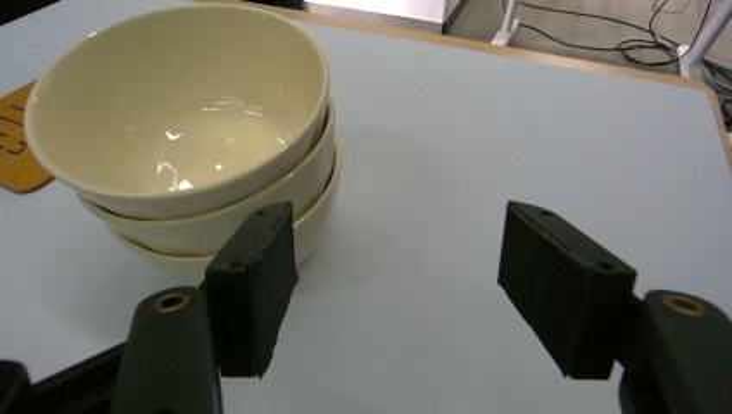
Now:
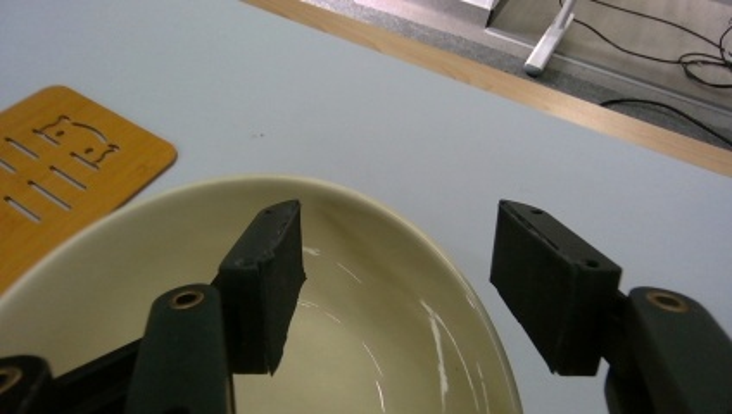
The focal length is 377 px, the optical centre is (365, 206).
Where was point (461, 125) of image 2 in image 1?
[376, 58]
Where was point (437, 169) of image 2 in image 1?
[356, 85]
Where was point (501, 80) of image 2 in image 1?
[414, 35]
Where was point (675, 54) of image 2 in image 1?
[614, 43]
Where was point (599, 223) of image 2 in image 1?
[477, 102]
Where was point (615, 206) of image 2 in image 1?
[490, 92]
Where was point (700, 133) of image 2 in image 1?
hidden
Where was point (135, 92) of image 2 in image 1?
hidden
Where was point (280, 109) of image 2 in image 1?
hidden
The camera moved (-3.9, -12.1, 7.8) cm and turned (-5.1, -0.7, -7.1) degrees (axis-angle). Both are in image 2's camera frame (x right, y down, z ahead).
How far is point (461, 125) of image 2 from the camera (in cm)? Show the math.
Match in image 1: (376, 58)
Lens distortion: small
With the camera's turn undone = (376, 58) rotated by (5.1, 0.7, 7.1) degrees = (402, 21)
Shift in y = 21 - 125 = -104 px
Pixels from centre = 21 - 206 = -185 px
Depth = (focal length * move down - pixels from centre * move ahead) / shift = (377 * (-12.1) - (-185) * 7.8) / (-104) = (-4561.7 - (-1443)) / (-104) = -3118.7 / (-104) = 30.0 cm
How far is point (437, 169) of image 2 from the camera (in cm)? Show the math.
Match in image 1: (356, 85)
Lens distortion: small
With the camera's turn undone = (356, 85) rotated by (5.1, 0.7, 7.1) degrees = (378, 47)
Shift in y = 47 - 169 = -122 px
Pixels from centre = 47 - 206 = -159 px
Depth = (focal length * move down - pixels from centre * move ahead) / shift = (377 * (-12.1) - (-159) * 7.8) / (-122) = (-4561.7 - (-1240.2)) / (-122) = -3321.5 / (-122) = 27.2 cm
